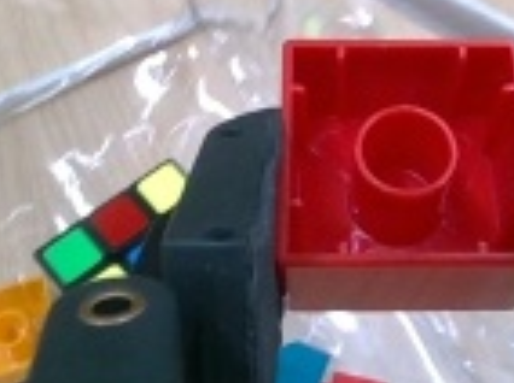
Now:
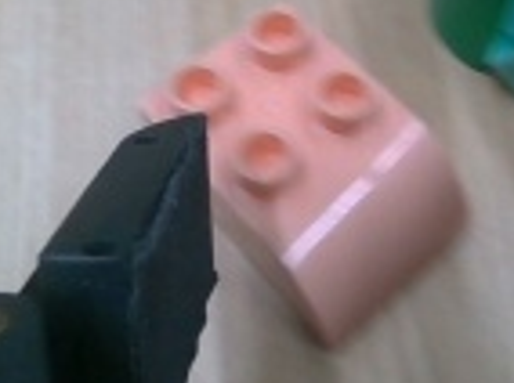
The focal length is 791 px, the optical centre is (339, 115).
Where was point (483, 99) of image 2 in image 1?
out of view
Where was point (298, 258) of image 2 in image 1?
out of view
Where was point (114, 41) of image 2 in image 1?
out of view
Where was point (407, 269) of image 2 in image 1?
out of view
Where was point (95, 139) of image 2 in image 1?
out of view
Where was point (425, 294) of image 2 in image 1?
out of view
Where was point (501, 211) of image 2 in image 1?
out of view
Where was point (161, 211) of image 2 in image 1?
on the gripper
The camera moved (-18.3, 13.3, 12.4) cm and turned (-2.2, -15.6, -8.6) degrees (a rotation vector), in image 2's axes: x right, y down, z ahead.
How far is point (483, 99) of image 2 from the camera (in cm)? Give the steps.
Match in image 1: out of view, so can't triangulate
Estimated depth ≈ 15.0 cm
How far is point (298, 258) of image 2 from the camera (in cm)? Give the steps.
Match in image 1: out of view, so can't triangulate
Estimated depth ≈ 11.6 cm
